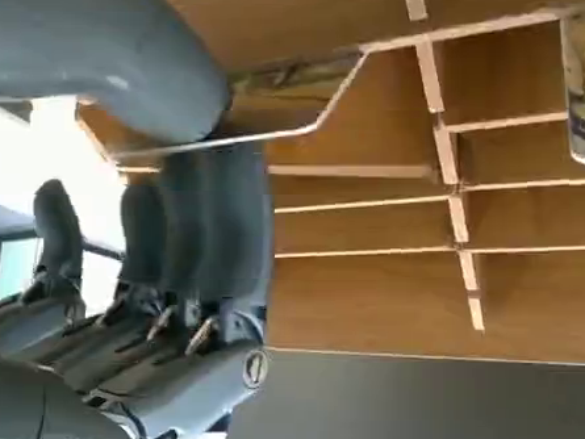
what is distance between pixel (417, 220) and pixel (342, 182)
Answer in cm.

3.1 cm

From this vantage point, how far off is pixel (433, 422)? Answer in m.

0.300 m

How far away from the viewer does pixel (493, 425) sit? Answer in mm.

290 mm

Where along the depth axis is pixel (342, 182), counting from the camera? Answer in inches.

7.0 in

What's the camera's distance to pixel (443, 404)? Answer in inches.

11.9 in

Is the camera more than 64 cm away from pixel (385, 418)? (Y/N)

N

